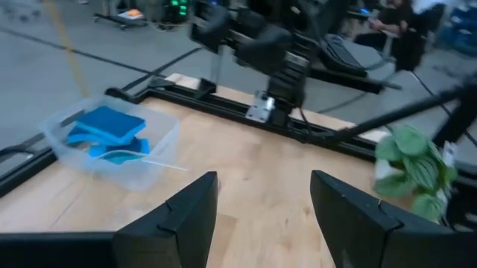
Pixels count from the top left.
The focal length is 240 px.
* **hand lateral shift for the sponges located at [108, 130] (centimetres; positive means right):** -24
* **axial distance tip to the sponges located at [108, 130] (centimetres):** 30
